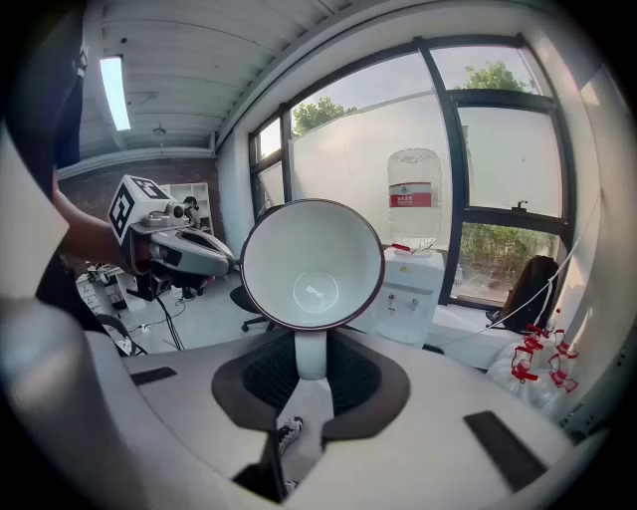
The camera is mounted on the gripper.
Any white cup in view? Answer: yes
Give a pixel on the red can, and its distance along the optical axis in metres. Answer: The camera can't see the red can from here.
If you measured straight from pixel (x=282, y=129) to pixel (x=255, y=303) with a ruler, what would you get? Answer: 2.214 m
